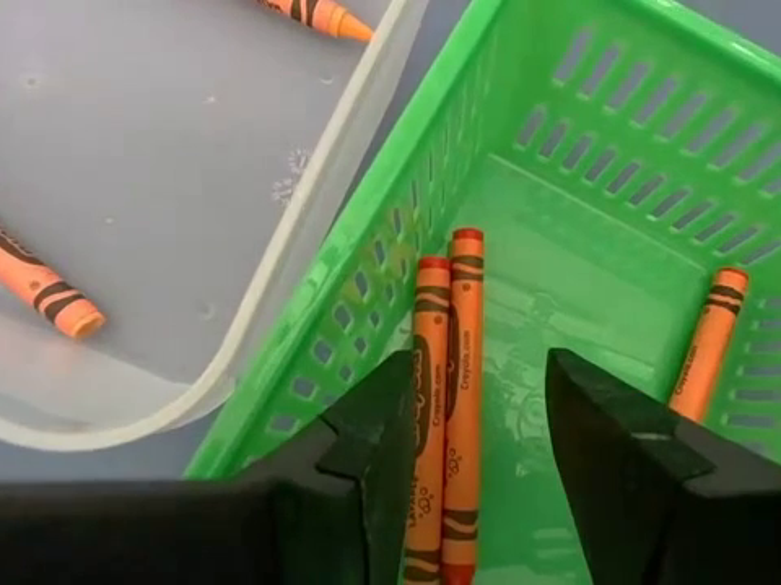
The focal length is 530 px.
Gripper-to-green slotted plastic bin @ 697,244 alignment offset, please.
Right by 6.2 centimeters, up by 1.7 centimeters.
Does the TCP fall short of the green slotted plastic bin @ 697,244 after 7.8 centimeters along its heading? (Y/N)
N.
